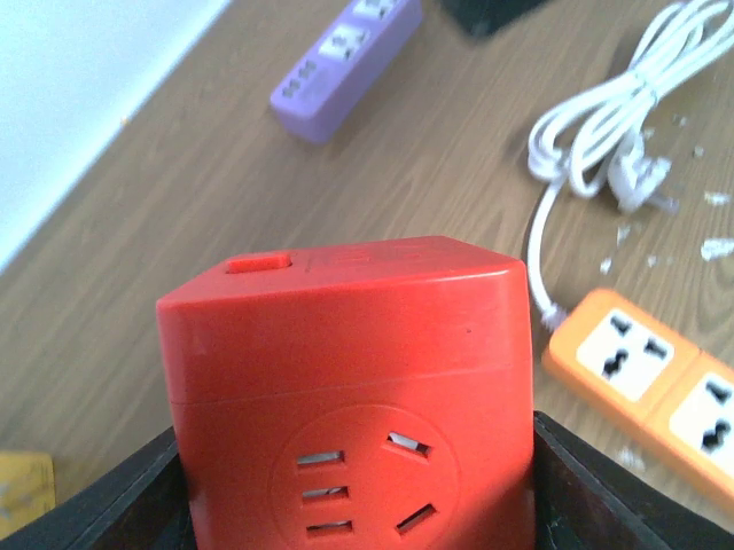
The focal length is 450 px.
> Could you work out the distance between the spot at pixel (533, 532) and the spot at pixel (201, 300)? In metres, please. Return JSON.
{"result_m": 0.05}
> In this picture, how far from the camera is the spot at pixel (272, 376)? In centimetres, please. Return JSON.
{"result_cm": 7}
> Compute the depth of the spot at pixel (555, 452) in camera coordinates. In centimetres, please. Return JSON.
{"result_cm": 7}
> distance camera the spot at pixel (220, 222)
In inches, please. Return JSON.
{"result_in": 14}
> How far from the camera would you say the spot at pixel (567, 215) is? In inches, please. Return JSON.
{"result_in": 12}
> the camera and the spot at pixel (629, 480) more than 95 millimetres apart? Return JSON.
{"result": false}
